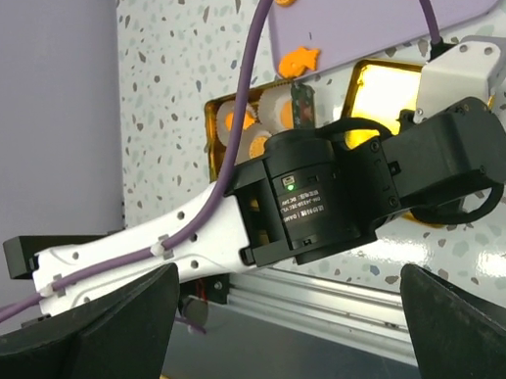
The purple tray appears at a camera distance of 498 mm.
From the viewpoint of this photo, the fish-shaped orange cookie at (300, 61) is 531 mm away.
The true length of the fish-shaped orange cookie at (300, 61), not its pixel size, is 61 mm.
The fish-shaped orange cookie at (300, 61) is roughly 34 mm across.
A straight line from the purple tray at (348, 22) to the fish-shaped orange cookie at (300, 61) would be 79 mm long.
